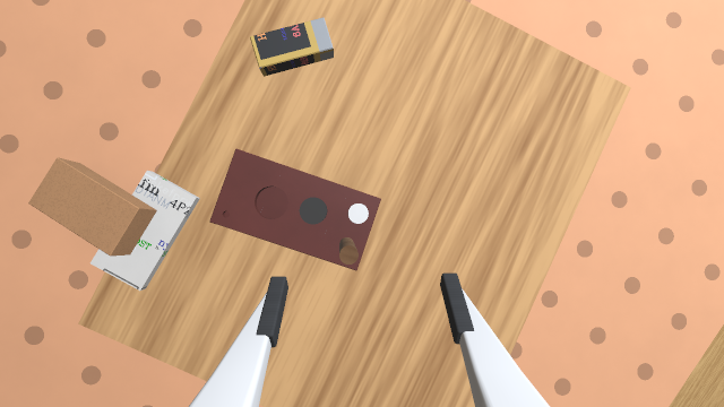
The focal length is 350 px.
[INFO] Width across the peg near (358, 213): 0.017 meters
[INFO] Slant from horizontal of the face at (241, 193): 0°
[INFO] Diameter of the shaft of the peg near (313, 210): 0.022 meters
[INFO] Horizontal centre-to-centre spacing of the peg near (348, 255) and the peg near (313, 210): 0.040 meters
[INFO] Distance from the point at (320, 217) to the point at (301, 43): 0.150 meters
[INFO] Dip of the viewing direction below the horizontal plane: 86°
